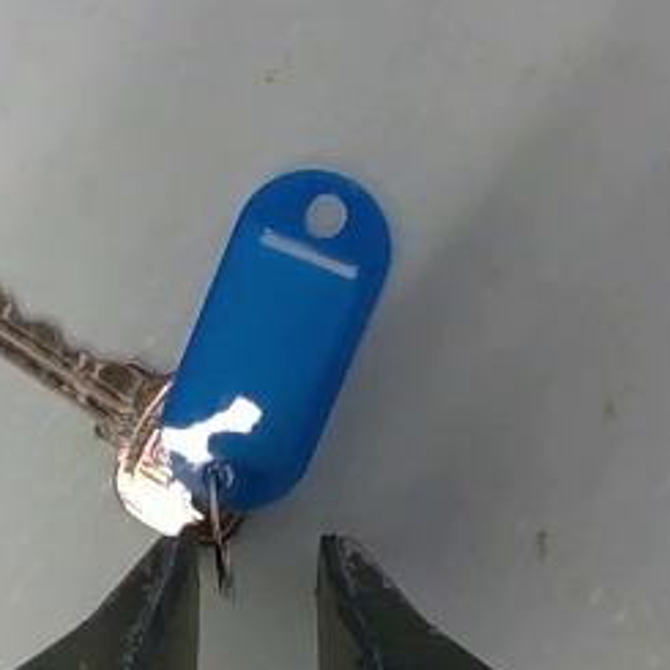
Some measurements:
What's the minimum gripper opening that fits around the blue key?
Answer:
Approximately 23 mm.
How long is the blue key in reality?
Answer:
around 48 mm
